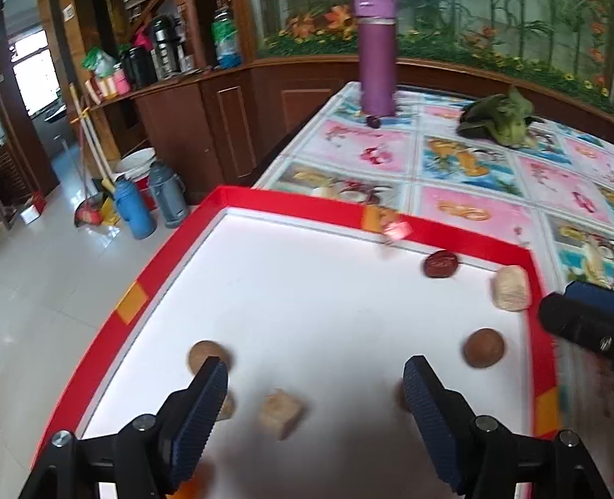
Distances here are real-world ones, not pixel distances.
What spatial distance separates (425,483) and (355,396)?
0.201 ft

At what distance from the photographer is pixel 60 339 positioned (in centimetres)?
107.0

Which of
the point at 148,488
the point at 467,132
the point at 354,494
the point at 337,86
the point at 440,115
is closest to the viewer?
the point at 148,488

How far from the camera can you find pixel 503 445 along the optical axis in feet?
0.179

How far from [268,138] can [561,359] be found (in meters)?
1.503

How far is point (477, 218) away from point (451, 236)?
80mm

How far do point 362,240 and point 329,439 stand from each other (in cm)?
14.9

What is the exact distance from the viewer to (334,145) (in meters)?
0.379

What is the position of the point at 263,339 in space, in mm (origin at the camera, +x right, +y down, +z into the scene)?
(-26, 53, 177)

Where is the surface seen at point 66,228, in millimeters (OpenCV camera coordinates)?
(-1781, -215, 1787)

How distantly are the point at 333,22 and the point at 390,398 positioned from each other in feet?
4.468

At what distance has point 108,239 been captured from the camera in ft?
5.174

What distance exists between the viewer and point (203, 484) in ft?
0.375

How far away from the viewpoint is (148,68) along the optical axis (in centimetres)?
122.1

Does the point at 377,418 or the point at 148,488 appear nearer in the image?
the point at 148,488

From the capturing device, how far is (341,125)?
0.428m

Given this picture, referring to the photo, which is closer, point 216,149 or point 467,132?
point 467,132

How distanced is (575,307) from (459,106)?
0.540 m

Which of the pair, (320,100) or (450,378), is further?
(320,100)

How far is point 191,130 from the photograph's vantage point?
4.407 ft

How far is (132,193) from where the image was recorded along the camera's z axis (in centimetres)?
136.6

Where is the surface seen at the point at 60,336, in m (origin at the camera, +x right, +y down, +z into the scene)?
(-1.180, 0.373, 1.081)

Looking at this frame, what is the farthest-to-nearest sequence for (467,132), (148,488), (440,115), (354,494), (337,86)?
(337,86), (440,115), (467,132), (354,494), (148,488)
